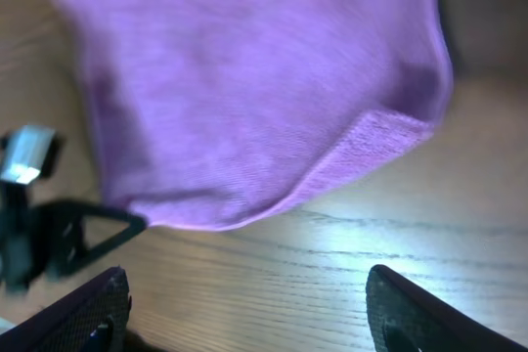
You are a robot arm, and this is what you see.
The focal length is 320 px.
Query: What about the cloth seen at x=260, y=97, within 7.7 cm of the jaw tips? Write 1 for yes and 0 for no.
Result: 0
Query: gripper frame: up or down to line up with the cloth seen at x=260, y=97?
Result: up
